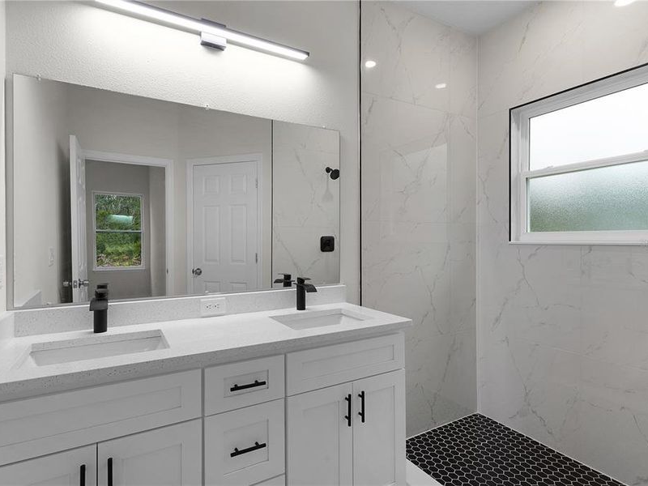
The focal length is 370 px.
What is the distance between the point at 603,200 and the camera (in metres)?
2.14

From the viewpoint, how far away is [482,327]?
270cm

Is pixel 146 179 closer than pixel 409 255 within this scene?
Yes

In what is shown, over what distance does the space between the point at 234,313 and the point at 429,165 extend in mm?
1557

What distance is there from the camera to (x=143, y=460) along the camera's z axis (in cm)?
112

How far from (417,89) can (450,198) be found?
2.45ft

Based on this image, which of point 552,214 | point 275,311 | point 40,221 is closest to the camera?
point 40,221

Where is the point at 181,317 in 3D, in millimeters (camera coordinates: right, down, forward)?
(-653, 344, 1704)

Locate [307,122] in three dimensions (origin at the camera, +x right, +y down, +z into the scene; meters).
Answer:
(-0.09, -0.67, 2.08)

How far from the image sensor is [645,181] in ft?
6.46

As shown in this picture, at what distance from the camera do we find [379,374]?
1627 mm

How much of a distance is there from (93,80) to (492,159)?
7.82 feet

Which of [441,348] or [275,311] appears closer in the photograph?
[275,311]

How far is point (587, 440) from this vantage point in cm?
212

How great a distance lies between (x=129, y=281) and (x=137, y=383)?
642mm

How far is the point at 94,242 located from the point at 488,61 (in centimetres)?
270

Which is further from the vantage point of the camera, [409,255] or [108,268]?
[409,255]

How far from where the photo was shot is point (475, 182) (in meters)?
2.71

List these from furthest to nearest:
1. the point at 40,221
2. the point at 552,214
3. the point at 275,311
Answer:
the point at 552,214, the point at 275,311, the point at 40,221

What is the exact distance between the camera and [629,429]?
1.95m

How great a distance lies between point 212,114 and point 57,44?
2.11ft

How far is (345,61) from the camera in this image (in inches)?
86.4

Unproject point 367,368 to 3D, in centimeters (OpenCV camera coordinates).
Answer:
(18, 53, 159)
